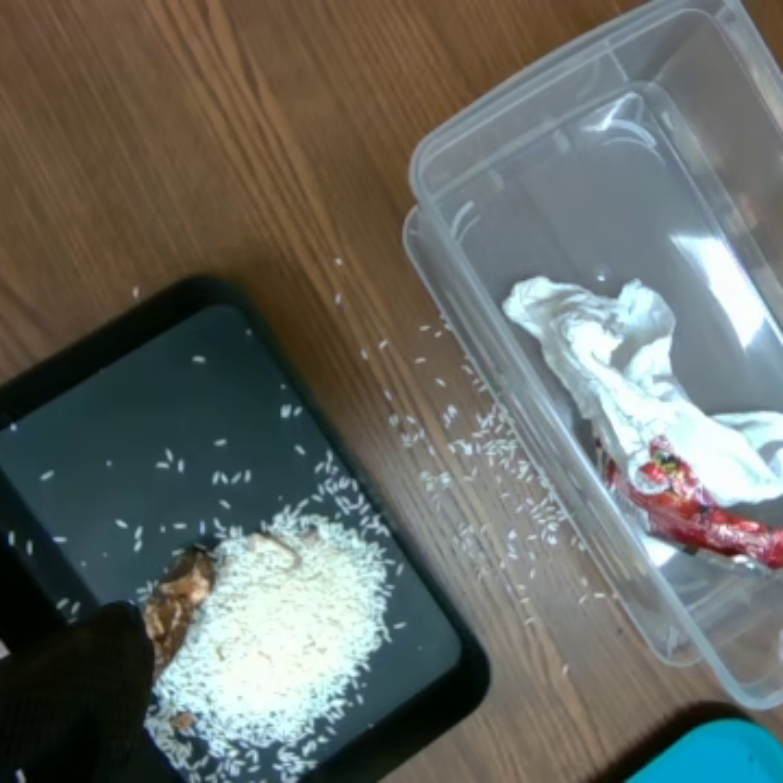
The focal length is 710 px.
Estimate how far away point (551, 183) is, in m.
0.424
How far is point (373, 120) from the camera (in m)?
0.407
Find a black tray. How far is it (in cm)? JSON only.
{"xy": [22, 477], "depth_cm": 36.8}
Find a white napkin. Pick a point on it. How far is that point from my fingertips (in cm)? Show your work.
Where the fingertips would meet: at (486, 644), depth ≈ 9.5 cm
White napkin: at (603, 336), depth ≈ 36.3 cm
Ahead = object depth − fingertip depth = 36.3 − 9.5 = 26.8 cm
Right of the fingertips ≈ 5.7 cm
Down from the fingertips ≈ -6.4 cm
Straight-line distance = √(ahead² + right² + down²) = √(26.8² + 5.7² + (-6.4)²) = 28.1 cm
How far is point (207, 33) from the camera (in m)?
0.390
